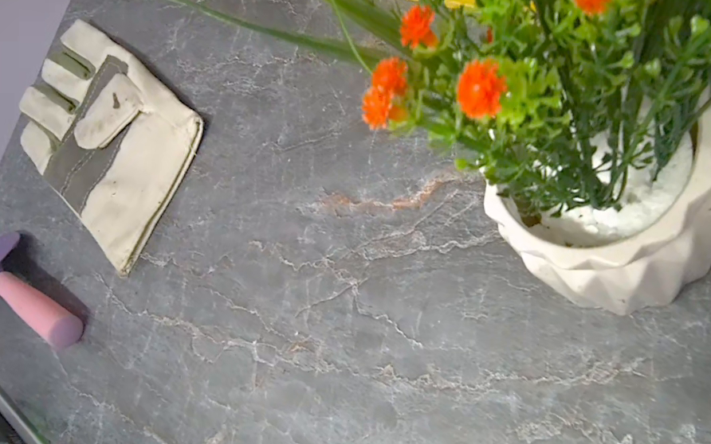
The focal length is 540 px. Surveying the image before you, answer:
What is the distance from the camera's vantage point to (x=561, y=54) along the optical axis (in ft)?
0.406

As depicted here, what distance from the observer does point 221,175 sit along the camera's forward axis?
40.7cm

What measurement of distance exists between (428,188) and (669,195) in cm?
14.9

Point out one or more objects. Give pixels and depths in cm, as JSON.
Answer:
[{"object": "floor", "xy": [489, 391], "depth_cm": 25.1}]

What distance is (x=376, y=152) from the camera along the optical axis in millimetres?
333

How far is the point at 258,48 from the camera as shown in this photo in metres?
0.424

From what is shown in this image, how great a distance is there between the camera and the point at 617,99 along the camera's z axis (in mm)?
129

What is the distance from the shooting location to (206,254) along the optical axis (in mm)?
393

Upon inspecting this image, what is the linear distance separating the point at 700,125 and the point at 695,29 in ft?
0.208

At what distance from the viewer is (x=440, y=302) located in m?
0.280

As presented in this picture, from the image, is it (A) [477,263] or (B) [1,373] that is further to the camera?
(B) [1,373]

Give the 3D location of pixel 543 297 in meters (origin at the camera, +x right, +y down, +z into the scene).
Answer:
(0.092, 0.034, 0.249)

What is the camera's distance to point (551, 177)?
135mm

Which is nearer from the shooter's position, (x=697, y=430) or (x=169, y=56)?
(x=697, y=430)

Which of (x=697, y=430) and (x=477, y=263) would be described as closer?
(x=697, y=430)

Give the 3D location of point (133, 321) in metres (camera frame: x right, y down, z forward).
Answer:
(-0.159, 0.071, 0.417)

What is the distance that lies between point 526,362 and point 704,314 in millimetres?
80

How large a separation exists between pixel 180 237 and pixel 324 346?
156 millimetres
